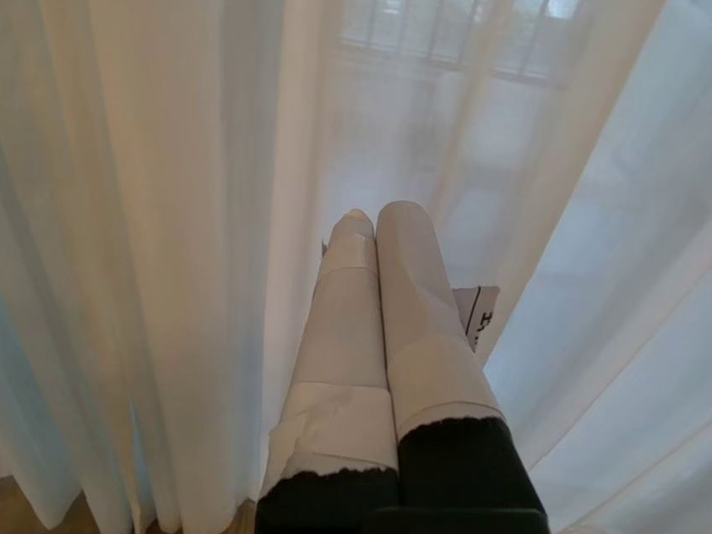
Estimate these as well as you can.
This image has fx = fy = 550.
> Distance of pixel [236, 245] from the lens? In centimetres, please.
55.6 centimetres
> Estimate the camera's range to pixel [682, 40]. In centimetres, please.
41.5 centimetres
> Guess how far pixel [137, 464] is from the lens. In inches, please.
31.4 inches
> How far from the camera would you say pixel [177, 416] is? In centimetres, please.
72.9 centimetres
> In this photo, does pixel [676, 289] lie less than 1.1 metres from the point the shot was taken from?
yep
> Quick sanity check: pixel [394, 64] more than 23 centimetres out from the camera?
yep
